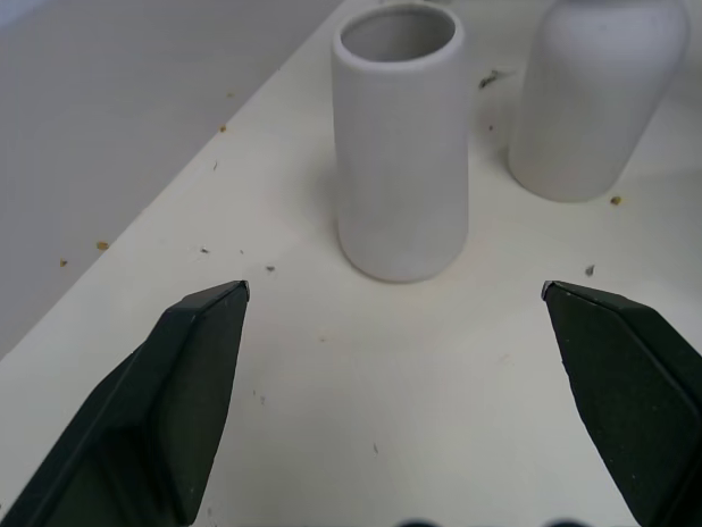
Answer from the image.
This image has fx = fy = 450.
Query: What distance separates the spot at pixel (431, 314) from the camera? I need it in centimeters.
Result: 26.0cm
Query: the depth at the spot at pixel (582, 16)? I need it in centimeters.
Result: 22.2cm
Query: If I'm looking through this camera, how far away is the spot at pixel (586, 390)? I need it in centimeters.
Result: 8.7cm
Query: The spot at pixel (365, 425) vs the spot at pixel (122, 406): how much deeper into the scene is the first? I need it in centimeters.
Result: 16.7cm
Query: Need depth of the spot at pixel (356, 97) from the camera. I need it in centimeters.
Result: 18.5cm
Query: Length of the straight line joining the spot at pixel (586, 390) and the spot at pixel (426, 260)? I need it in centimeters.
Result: 16.9cm
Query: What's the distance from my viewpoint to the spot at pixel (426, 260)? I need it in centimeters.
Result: 25.4cm
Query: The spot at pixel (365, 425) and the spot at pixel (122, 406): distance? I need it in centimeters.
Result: 18.3cm
